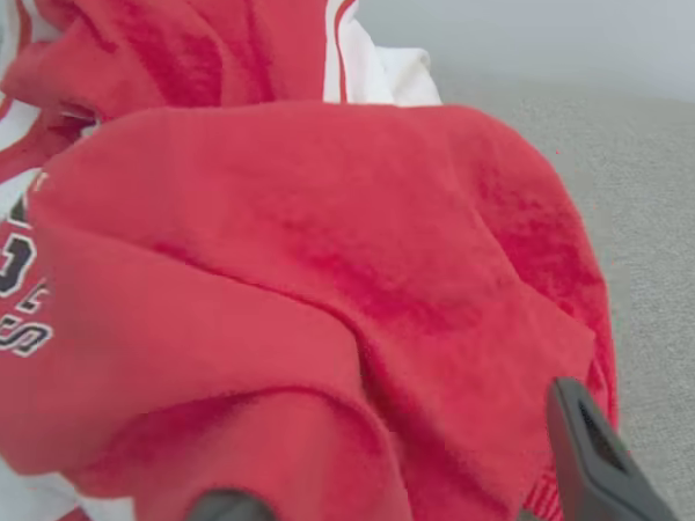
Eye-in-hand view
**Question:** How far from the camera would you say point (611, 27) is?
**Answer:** ~0.608 meters.

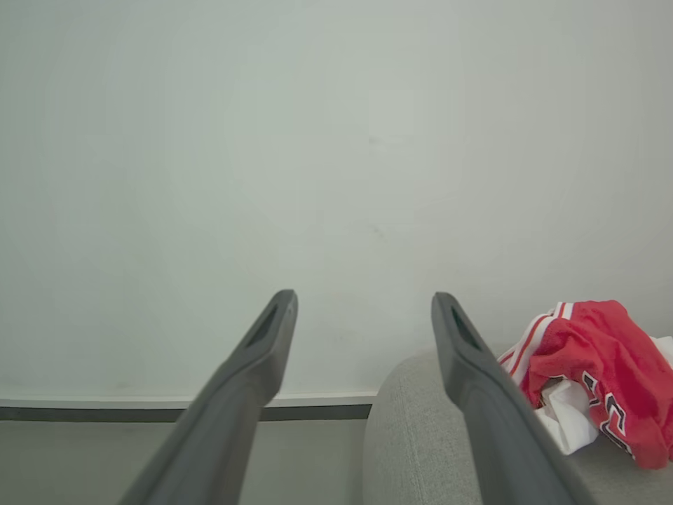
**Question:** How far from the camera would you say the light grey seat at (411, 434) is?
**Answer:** ~0.325 meters.

